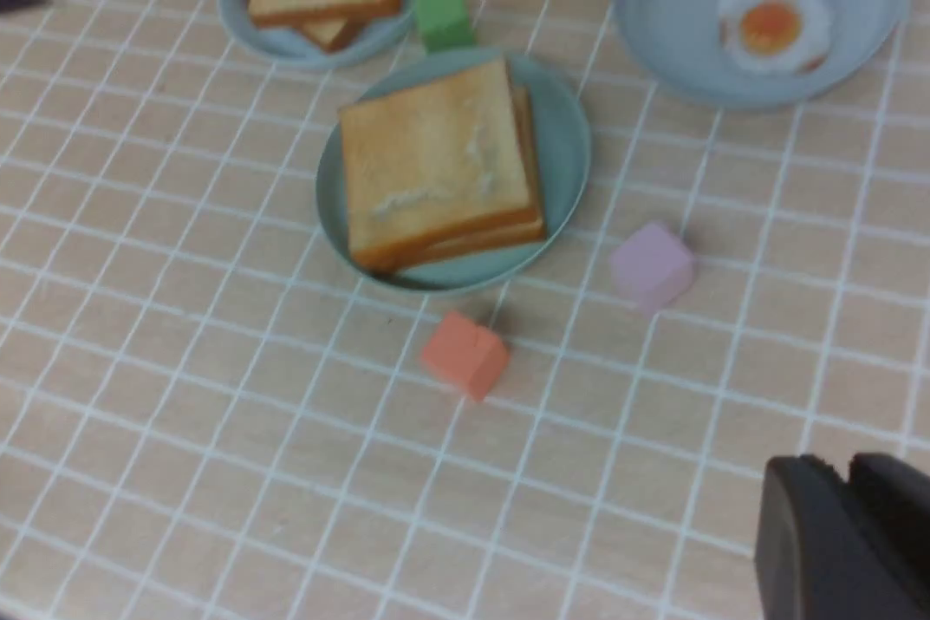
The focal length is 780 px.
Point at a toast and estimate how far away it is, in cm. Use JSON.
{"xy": [432, 154], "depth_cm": 49.3}
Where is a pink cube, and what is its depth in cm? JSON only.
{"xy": [652, 258], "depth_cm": 44.8}
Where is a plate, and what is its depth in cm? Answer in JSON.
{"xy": [455, 276], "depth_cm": 50.6}
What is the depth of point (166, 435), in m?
0.50
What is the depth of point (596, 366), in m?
0.47
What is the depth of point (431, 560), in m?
0.44
